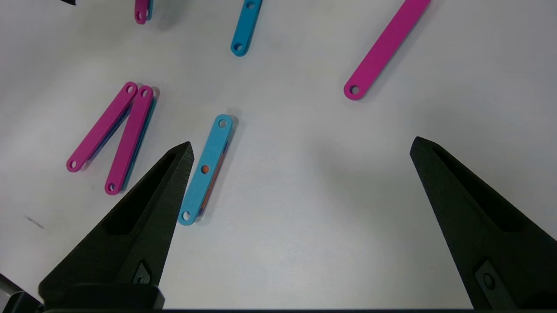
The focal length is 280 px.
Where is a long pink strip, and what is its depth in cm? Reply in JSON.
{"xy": [144, 99], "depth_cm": 31.9}
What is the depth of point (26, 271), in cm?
33.8
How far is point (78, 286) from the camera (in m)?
0.063
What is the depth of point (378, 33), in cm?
27.8
